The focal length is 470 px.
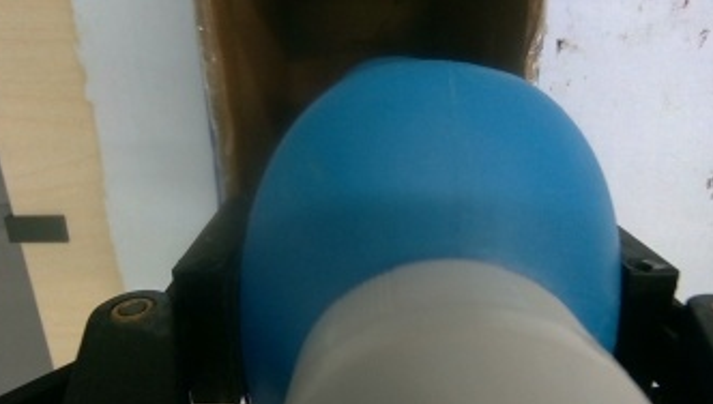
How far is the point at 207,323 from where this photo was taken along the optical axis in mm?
77

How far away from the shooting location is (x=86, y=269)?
354mm

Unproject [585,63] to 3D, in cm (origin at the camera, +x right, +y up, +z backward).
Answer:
(14.6, 8.9, -29.4)

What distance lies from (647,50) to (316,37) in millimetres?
210

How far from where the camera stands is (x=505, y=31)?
152 mm

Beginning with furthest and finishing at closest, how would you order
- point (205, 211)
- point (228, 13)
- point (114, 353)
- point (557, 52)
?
point (205, 211)
point (557, 52)
point (228, 13)
point (114, 353)

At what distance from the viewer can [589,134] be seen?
0.307 metres

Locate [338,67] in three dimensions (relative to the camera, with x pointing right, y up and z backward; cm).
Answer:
(-1.2, 8.5, -29.3)

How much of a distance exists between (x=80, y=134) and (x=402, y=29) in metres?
0.232

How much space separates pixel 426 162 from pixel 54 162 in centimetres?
34.4

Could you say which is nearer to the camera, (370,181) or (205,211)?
(370,181)

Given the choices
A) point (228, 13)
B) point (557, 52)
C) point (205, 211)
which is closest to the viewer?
point (228, 13)

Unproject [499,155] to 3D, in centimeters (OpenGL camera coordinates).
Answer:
(2.2, 0.7, -7.2)

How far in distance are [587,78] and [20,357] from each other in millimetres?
1333

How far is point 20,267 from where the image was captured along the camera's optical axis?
1042 millimetres

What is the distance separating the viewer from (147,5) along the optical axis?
0.944 ft

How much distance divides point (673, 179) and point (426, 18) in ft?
0.661

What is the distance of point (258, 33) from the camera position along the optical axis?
0.200m

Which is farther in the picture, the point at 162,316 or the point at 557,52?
the point at 557,52

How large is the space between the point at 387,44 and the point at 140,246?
223 millimetres

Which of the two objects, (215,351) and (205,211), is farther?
(205,211)

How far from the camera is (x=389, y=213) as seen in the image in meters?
0.069

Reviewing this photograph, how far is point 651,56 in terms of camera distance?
0.293 m
